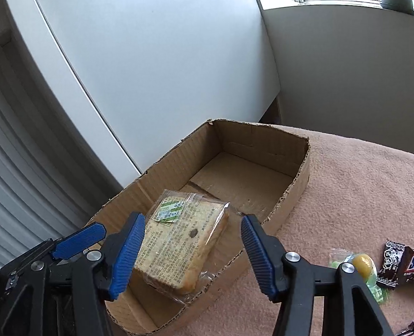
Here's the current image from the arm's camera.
nearest pick (the cardboard box at x=289, y=193, the pink-covered desk at x=354, y=187): The cardboard box.
the wrapped bread slice at x=181, y=249 camera range: 18.1 cm.
depth separation pixel x=64, y=49 to pixel x=114, y=7: 3.0 cm.
estimated 3D distance, pixel x=200, y=70 to the wrapped bread slice at x=181, y=249: 33.3 cm.
pixel x=171, y=121 distance from the pink-covered desk at x=354, y=187: 30.4 cm.
pixel x=226, y=289 distance from lens: 17.1 cm.
depth to pixel x=171, y=121: 34.5 cm.
